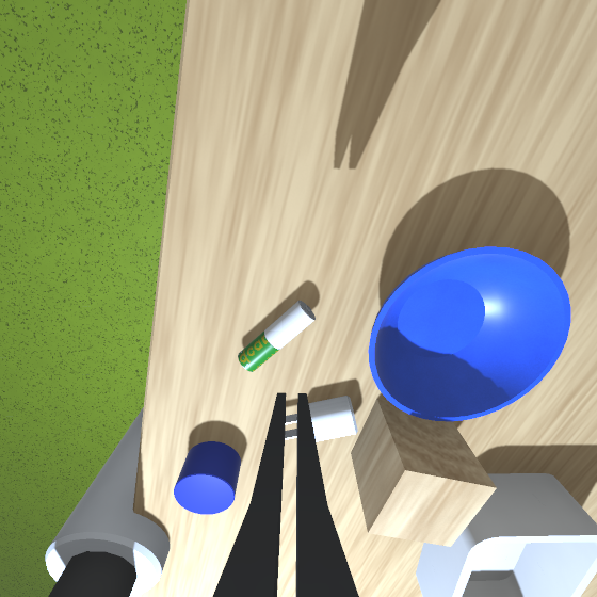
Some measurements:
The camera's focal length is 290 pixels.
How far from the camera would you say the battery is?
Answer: 6.2 inches
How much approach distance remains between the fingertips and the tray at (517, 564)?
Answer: 3.0 inches
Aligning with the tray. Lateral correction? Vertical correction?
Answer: 8.0 inches right / 10.0 inches down
